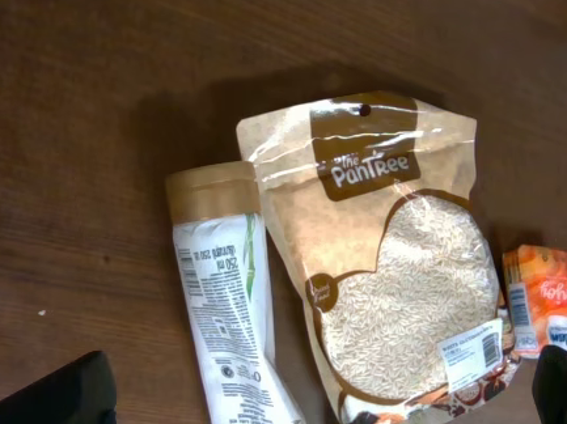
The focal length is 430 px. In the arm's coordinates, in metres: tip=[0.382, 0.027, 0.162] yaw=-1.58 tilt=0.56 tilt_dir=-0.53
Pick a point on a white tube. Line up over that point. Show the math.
White tube: pixel (228, 339)
Going straight down, the gripper lands at: (250, 295)
Offset right in the image ≈ -0.010 m
Offset up in the image ≈ -0.023 m
Image right, in the arm's axes = (cos(yaw), sin(yaw)) = (cos(-1.58), sin(-1.58)) = (-0.009, -1.000)
Image up, in the arm's axes = (-sin(yaw), cos(yaw)) = (1.000, -0.009)
Move = offset right × image right + offset up × image up = -0.010 × (-0.009, -1.000) + (-0.023) × (1.000, -0.009) = (-0.023, 0.010) m
Target = tip + move = (0.382, 0.027) + (-0.023, 0.010) = (0.359, 0.037) m
Length of the move = √((-0.023)² + 0.010²) = 0.025 m
Lined up before moving (within 0.02 m)? 0.025 ≥ 0.02, so no
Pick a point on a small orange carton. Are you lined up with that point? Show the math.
Small orange carton: pixel (546, 300)
Going straight down, the gripper lands at: (250, 295)
Offset right in the image ≈ 0.205 m
Offset up in the image ≈ -0.013 m
Image right, in the arm's axes = (cos(yaw), sin(yaw)) = (cos(-1.58), sin(-1.58)) = (-0.009, -1.000)
Image up, in the arm's axes = (-sin(yaw), cos(yaw)) = (1.000, -0.009)
Move = offset right × image right + offset up × image up = 0.205 × (-0.009, -1.000) + (-0.013) × (1.000, -0.009) = (-0.015, -0.205) m
Target = tip + move = (0.382, 0.027) + (-0.015, -0.205) = (0.367, -0.178) m
Length of the move = √((-0.015)² + (-0.205)²) = 0.206 m
Lined up (within 0.02 m)? 0.206 ≥ 0.02, so no
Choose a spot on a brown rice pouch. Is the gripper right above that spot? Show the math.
Brown rice pouch: pixel (392, 287)
Going straight down, the gripper lands at: (250, 295)
Offset right in the image ≈ 0.095 m
Offset up in the image ≈ -0.002 m
Image right, in the arm's axes = (cos(yaw), sin(yaw)) = (cos(-1.58), sin(-1.58)) = (-0.009, -1.000)
Image up, in the arm's axes = (-sin(yaw), cos(yaw)) = (1.000, -0.009)
Move = offset right × image right + offset up × image up = 0.095 × (-0.009, -1.000) + (-0.002) × (1.000, -0.009) = (-0.003, -0.095) m
Target = tip + move = (0.382, 0.027) + (-0.003, -0.095) = (0.379, -0.068) m
Length of the move = √((-0.003)² + (-0.095)²) = 0.095 m
Lined up (within 0.02 m)? 0.095 ≥ 0.02, so no
